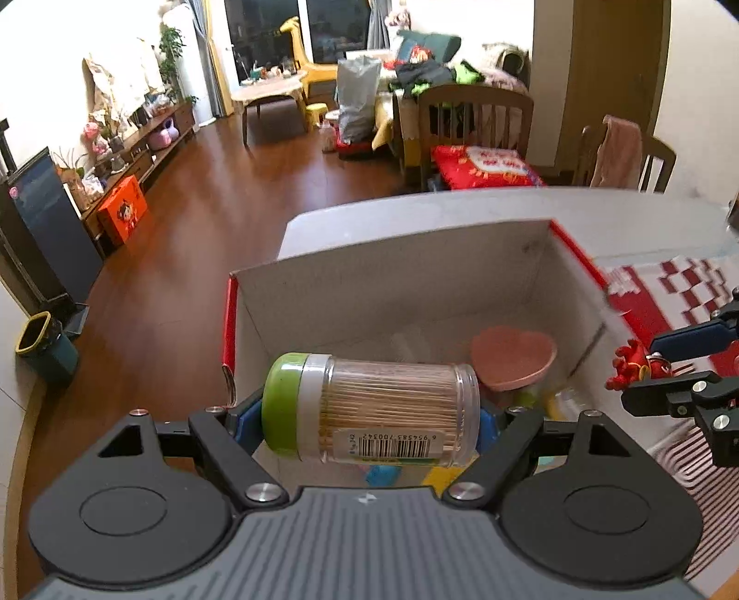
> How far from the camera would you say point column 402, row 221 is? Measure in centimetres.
46.3cm
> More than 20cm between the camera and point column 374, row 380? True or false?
false
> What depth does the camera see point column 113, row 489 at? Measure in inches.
2.0in
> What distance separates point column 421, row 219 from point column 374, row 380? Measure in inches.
14.8in
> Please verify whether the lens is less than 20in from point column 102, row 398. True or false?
false
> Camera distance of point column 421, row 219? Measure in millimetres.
462mm
